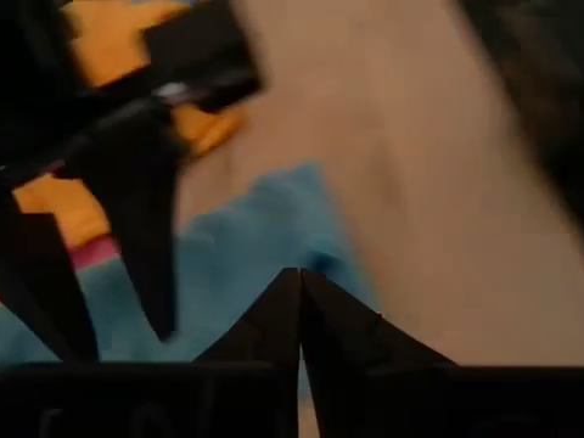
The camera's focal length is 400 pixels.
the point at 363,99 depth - 232 mm
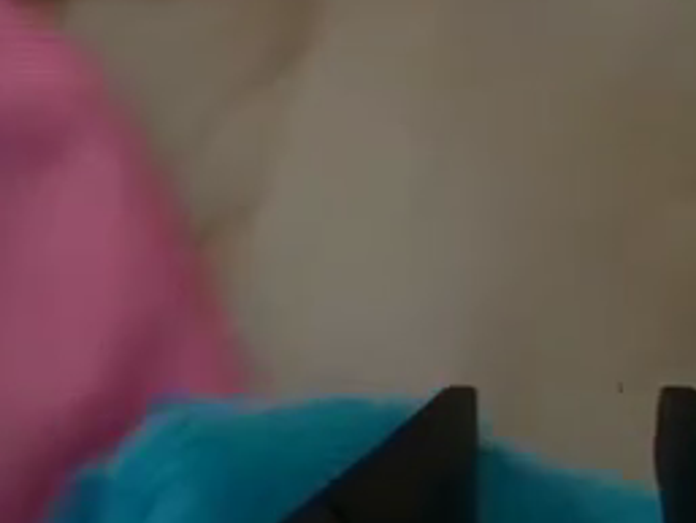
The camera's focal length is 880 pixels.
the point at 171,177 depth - 164 mm
